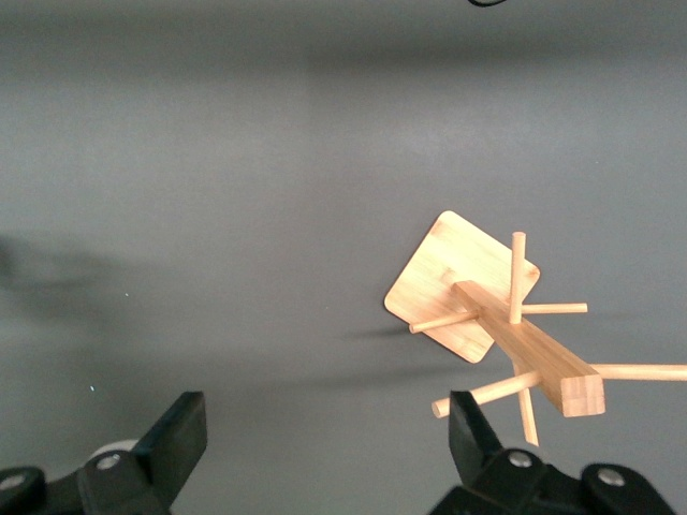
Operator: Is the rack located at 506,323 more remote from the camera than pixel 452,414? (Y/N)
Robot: Y.
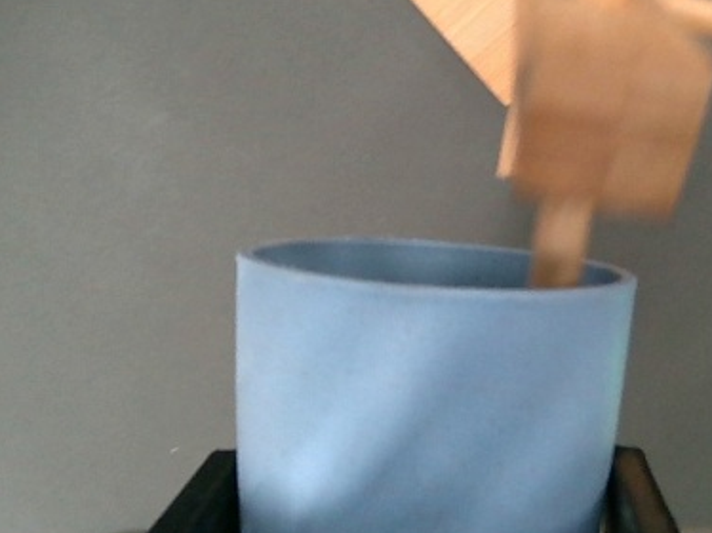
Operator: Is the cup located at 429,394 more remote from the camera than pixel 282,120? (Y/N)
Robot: N.
